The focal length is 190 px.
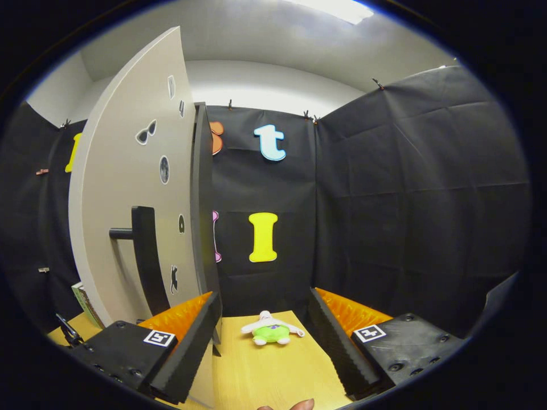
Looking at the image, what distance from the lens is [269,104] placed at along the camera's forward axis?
0.984 meters

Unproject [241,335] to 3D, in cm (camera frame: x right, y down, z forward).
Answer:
(-10.5, 54.2, 50.4)

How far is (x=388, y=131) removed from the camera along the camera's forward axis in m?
0.610

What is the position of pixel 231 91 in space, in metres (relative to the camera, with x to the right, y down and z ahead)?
(-0.249, -0.812, 0.919)

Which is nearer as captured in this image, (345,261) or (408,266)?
(408,266)

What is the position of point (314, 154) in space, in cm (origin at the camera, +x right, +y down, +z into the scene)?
(24.8, -33.9, 103.2)

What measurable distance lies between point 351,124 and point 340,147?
16.2 centimetres

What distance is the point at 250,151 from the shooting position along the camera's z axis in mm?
902

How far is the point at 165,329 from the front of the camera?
0.219 feet

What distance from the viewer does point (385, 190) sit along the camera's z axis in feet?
2.172

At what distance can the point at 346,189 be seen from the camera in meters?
0.870

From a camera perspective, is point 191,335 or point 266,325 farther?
point 266,325

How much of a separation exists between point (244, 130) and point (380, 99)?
720 mm

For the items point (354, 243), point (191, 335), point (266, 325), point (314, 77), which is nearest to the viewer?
point (191, 335)

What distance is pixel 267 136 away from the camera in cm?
92.3

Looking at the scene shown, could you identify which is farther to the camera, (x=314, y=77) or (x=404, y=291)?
(x=314, y=77)

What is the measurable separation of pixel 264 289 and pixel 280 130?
101.7cm

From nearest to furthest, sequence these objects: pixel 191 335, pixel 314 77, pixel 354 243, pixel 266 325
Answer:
pixel 191 335 → pixel 266 325 → pixel 354 243 → pixel 314 77

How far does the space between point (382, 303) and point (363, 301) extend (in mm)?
118

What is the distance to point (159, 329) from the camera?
2.54 inches

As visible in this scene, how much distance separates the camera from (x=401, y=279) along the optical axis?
1.787 feet

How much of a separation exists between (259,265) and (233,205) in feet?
1.233

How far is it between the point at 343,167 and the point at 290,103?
0.597 m
